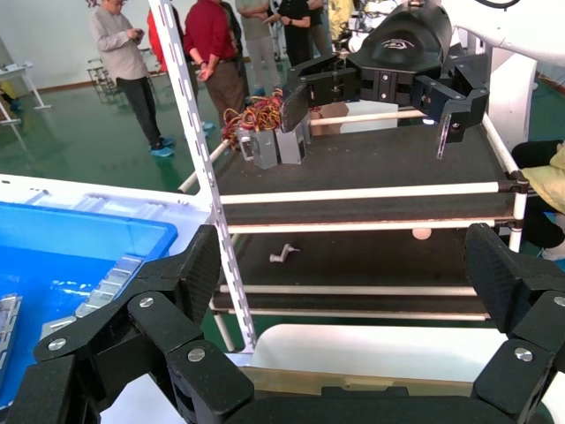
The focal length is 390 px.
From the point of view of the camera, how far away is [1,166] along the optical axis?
408.1cm

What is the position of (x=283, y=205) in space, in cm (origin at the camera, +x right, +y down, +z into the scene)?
(0.8, -2.1, 122.9)

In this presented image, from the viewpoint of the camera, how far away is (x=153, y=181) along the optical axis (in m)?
3.703

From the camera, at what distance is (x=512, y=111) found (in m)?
2.296

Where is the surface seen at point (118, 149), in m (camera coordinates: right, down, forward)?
(-1.742, -0.667, 4.301)

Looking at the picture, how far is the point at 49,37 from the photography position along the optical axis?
18.697 feet

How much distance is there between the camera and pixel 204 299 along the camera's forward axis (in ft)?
0.458

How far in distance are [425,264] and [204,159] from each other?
41.95 inches

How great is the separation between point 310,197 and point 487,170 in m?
0.559

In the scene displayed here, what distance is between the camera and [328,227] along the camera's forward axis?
1179 millimetres

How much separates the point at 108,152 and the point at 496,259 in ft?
15.067

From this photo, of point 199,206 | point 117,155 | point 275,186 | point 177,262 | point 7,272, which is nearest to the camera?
point 177,262

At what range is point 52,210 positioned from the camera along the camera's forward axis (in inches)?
22.41

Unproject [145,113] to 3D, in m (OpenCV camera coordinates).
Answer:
(-1.298, -0.940, 3.811)

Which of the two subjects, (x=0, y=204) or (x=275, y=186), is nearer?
(x=0, y=204)

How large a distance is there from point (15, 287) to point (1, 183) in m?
0.340

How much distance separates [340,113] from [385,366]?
4.610 feet

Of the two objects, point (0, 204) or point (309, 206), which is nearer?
point (0, 204)

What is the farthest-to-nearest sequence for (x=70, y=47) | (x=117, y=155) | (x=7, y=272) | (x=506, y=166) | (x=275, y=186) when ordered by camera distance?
(x=70, y=47), (x=117, y=155), (x=275, y=186), (x=506, y=166), (x=7, y=272)

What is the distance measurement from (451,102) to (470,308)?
116.0 centimetres

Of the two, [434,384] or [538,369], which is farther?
[434,384]

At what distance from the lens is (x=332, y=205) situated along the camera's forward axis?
1183 millimetres

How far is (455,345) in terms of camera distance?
0.699m
